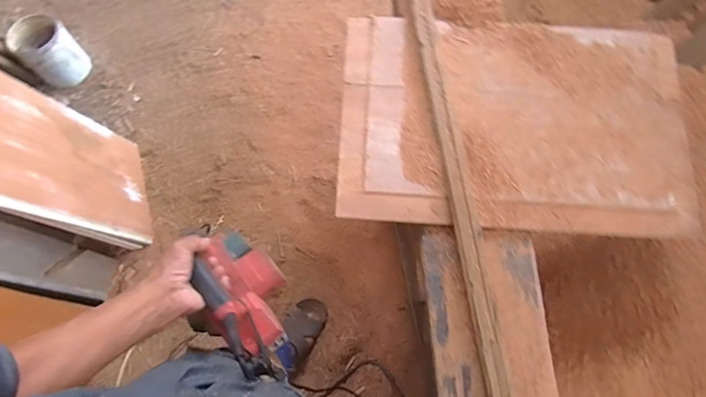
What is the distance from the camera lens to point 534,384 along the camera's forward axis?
63.3 centimetres

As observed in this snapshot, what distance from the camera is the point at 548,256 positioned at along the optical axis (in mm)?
1001

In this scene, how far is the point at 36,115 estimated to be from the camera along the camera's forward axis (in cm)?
115.8

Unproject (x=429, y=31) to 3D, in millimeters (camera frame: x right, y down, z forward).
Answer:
(130, -281, 774)

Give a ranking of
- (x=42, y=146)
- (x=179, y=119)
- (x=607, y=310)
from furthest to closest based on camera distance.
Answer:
(x=179, y=119)
(x=42, y=146)
(x=607, y=310)

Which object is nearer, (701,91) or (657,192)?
(657,192)

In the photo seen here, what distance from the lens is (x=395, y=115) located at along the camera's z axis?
0.747 metres

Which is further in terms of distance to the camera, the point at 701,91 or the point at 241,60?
the point at 241,60

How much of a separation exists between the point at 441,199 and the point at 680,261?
0.516m

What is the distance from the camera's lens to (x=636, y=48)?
79.3cm

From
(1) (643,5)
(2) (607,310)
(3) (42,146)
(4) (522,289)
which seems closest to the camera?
(4) (522,289)

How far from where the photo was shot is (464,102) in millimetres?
739

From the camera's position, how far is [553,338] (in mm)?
899

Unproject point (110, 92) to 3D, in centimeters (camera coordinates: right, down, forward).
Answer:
(-87.0, -37.5, 163.2)

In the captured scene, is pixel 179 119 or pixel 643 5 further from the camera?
pixel 179 119

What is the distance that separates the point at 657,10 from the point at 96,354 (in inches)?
61.75

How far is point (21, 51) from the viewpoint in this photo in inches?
59.18

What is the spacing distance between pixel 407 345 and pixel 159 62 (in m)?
1.348

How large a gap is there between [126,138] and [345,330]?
98.5cm

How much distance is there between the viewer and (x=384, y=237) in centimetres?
137.1

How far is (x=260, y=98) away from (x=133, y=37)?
56.3 centimetres

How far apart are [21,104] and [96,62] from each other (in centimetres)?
62.1

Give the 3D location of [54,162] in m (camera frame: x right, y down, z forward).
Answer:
(-0.763, -0.090, 1.153)
